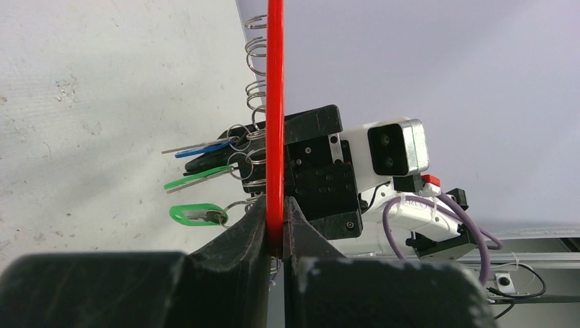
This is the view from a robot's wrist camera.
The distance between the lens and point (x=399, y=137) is 226 millimetres.
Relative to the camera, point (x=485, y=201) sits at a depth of 856 millimetres.
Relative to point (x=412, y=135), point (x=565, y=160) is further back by 537 millimetres.
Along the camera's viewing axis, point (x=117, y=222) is 362 millimetres out.
